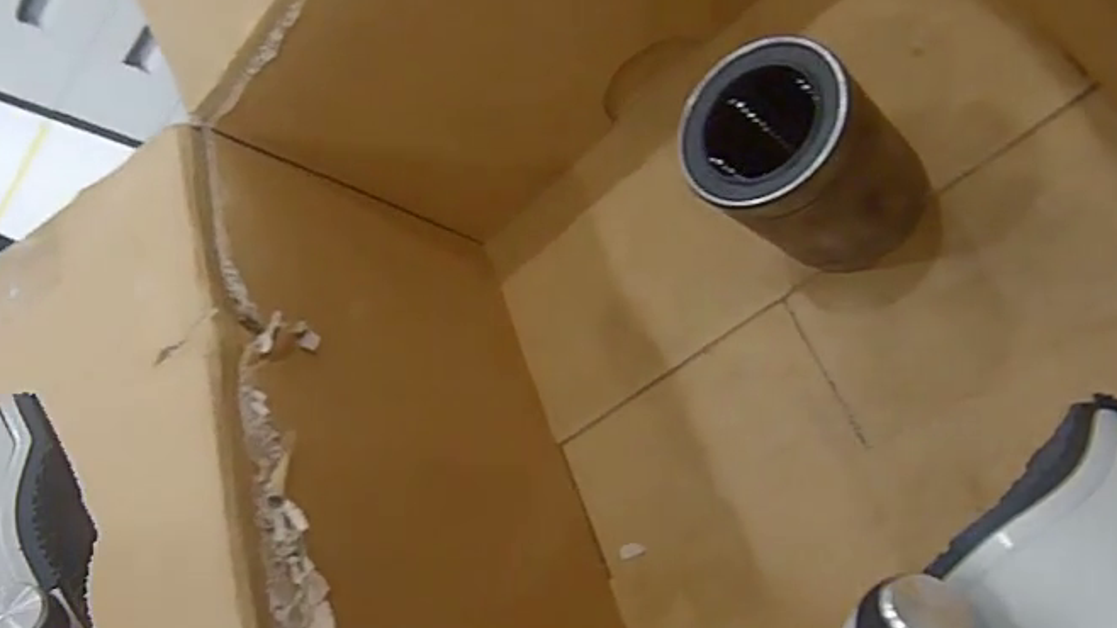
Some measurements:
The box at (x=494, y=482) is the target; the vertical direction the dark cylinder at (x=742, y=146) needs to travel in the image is down.
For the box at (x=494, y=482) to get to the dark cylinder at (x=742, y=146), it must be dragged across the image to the right.
